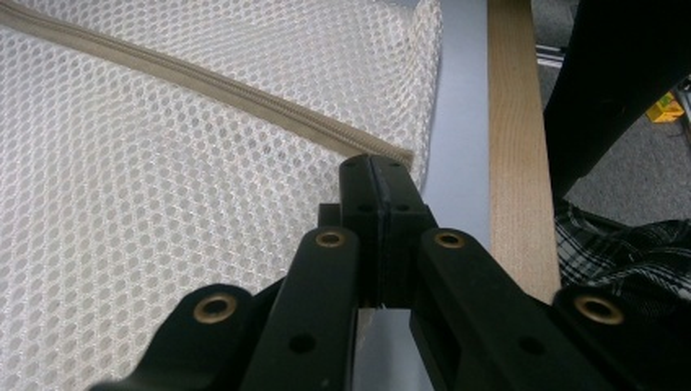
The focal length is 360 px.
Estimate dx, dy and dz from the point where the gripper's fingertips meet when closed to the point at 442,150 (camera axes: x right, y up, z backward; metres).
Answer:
(0.027, 0.024, -0.019)

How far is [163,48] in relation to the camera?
0.465 feet

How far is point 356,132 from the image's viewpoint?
12.8 cm

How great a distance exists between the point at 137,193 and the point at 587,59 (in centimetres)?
31.7

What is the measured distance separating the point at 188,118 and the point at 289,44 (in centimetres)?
5.5

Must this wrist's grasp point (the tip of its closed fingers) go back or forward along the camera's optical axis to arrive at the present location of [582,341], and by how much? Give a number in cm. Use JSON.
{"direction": "back", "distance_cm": 6.0}

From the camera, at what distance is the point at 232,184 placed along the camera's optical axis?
11.7 cm

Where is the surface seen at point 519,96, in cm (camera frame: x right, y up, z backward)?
(8.4, 4.8, -17.0)

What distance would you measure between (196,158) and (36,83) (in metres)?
0.066

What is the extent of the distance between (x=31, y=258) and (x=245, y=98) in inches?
3.19

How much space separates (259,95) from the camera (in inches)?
5.12

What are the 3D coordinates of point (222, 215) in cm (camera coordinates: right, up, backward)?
(-3.9, -0.6, -11.3)

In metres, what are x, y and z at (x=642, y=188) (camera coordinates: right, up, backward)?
(0.687, 0.018, -0.810)

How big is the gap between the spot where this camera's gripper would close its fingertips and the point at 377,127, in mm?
38

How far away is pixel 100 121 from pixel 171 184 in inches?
1.46

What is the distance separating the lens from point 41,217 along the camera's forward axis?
0.107 meters

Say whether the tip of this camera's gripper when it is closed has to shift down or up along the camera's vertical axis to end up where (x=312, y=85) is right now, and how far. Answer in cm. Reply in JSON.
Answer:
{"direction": "up", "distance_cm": 5.1}

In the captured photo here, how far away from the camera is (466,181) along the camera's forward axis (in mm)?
129

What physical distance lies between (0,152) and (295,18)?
0.388ft

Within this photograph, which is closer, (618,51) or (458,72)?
(458,72)

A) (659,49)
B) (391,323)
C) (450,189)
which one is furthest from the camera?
(659,49)

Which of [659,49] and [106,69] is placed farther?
[659,49]

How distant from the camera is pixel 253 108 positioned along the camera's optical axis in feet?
0.418

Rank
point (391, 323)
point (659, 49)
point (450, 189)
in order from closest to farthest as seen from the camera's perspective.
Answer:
1. point (391, 323)
2. point (450, 189)
3. point (659, 49)

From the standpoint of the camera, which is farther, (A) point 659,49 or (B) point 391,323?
(A) point 659,49

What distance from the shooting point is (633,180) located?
81.8 cm

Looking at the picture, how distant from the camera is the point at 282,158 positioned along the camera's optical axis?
12.1 centimetres
